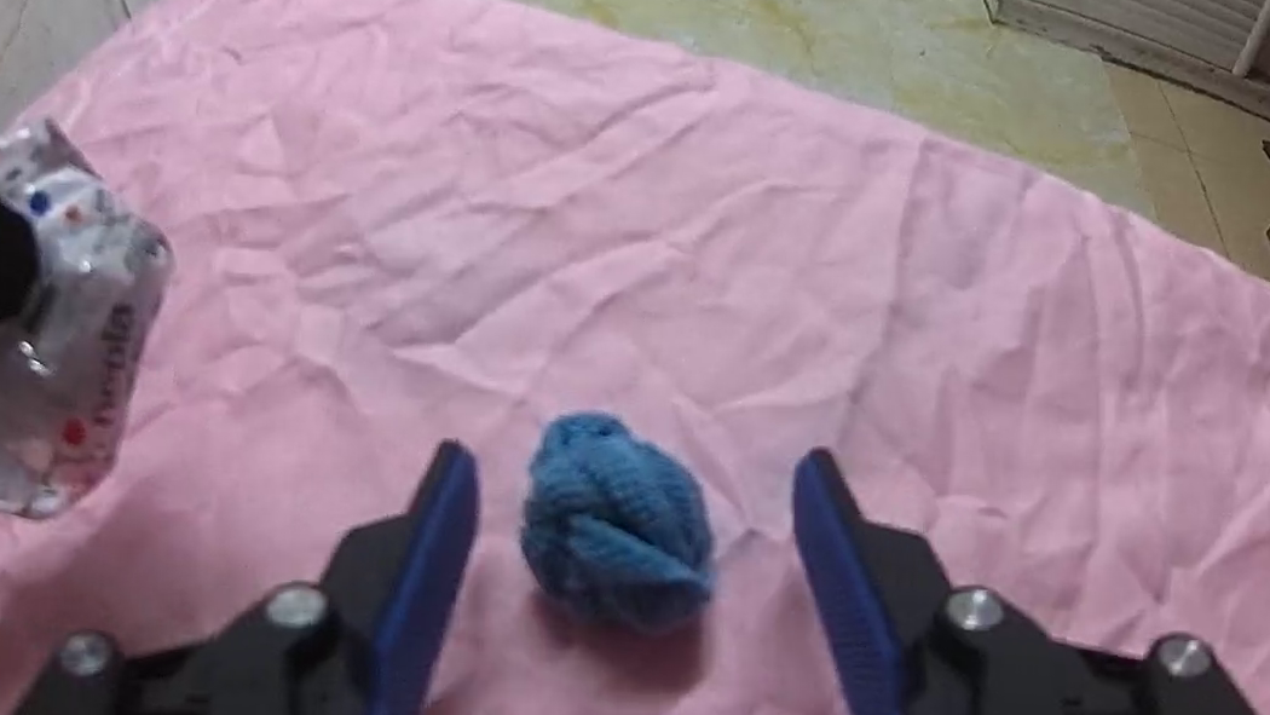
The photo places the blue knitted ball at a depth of 10.9 cm.
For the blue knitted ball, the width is 3.0 cm.
